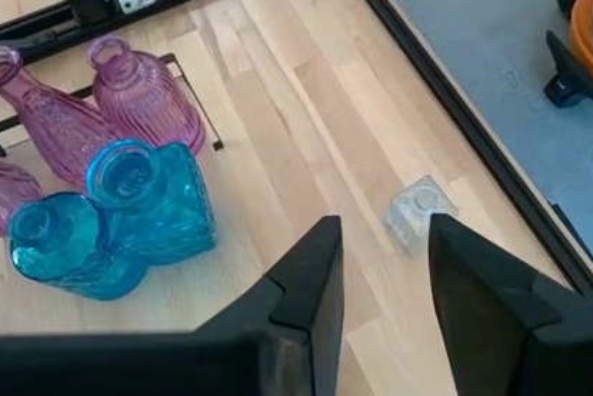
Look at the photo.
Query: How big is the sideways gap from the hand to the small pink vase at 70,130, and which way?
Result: left: 21.6 cm
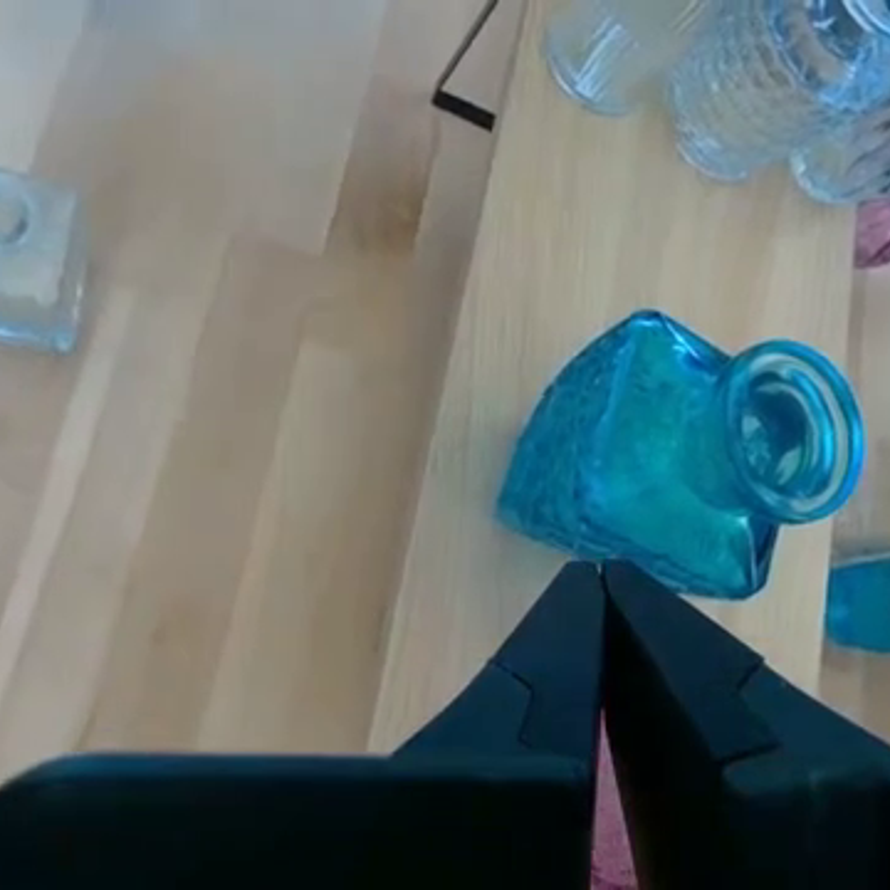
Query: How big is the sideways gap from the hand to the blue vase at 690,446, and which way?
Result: right: 3.3 cm
